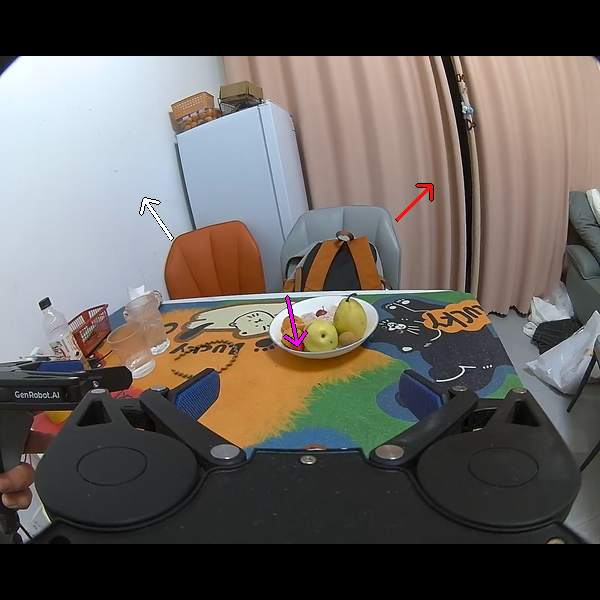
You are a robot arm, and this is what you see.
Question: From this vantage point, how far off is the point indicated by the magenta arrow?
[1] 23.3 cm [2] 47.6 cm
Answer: 2

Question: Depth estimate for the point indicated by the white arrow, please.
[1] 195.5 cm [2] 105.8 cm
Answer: 2

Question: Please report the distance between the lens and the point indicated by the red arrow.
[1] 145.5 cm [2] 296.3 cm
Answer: 1

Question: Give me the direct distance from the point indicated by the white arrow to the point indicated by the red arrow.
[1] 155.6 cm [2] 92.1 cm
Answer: 1

